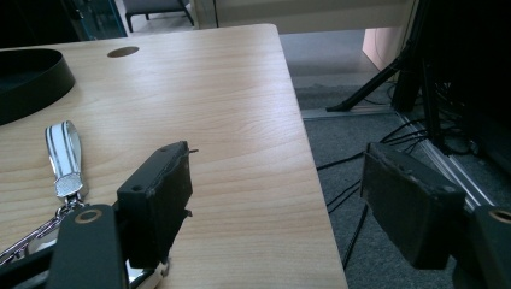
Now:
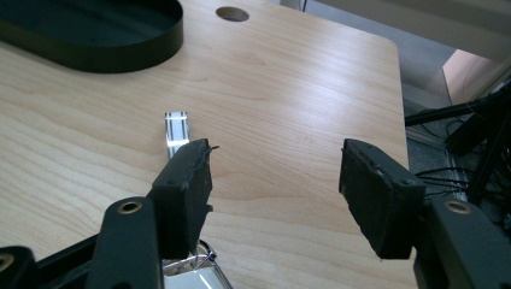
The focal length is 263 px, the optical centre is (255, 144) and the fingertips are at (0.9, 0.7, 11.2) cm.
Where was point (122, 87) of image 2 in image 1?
[9, 131]
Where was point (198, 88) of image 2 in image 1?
[90, 108]
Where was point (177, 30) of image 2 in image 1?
[62, 69]
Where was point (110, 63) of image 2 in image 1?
out of view
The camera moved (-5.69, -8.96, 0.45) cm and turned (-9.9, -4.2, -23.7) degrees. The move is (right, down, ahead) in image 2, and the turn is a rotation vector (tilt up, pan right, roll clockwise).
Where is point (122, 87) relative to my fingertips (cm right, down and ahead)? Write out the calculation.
In image 1: (9, 131)
Lens distortion: small
Without the rotation = (9, 131) rotated by (9.9, 4.2, 23.7) degrees = (65, -6)
Disparity in y = -6 - 87 = -93 px
Pixels from centre = -6 - 144 = -150 px
Depth = (focal length * move down - pixels from centre * move ahead) / disparity = (263 * (-8.96) - (-150) * 0.45) / (-93) = (-2356.48 - (-67.5)) / (-93) = -2288.98 / (-93) = 24.6 cm
Right of the camera = (x - centre x) * depth / focal length = (122 - 255) * 24.6 / 263 = -12.4 cm
Down from the camera = (y - centre y) * depth / focal length = (87 - 144) * 24.6 / 263 = -5.3 cm
From the fingertips = (right, down, depth) - fingertips = (-12.4, -5.3, 24.6) - (0.9, 0.7, 11.2) = (-13.3, -6.0, 13.4) cm
If I closed now, would that point be between the fingertips? no
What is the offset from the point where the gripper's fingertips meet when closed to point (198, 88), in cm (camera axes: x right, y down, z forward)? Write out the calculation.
In image 1: (90, 108)
Lens distortion: small
Without the rotation = (90, 108) rotated by (9.9, 4.2, 23.7) degrees = (144, 2)
Disparity in y = 2 - 88 = -86 px
Pixels from centre = 2 - 144 = -142 px
Depth = (focal length * move down - pixels from centre * move ahead) / disparity = (263 * (-8.96) - (-142) * 0.45) / (-86) = (-2356.48 - (-63.9)) / (-86) = -2292.58 / (-86) = 26.7 cm
Right of the camera = (x - centre x) * depth / focal length = (198 - 255) * 26.7 / 263 = -5.8 cm
Down from the camera = (y - centre y) * depth / focal length = (88 - 144) * 26.7 / 263 = -5.7 cm
From the fingertips = (right, down, depth) - fingertips = (-5.8, -5.7, 26.7) - (0.9, 0.7, 11.2) = (-6.7, -6.4, 15.5) cm
If I closed now, would that point be between the fingertips? no
